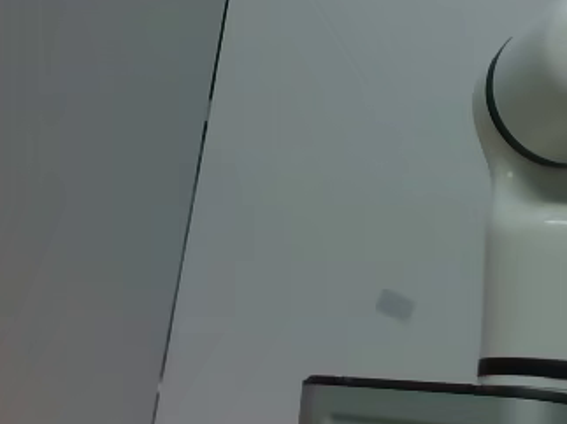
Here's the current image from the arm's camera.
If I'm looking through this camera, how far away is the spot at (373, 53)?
~95.1 centimeters.
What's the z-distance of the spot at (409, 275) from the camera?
~91.2 centimeters.
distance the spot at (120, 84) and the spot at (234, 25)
~18.9 centimeters.
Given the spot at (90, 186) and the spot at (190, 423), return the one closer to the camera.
The spot at (90, 186).
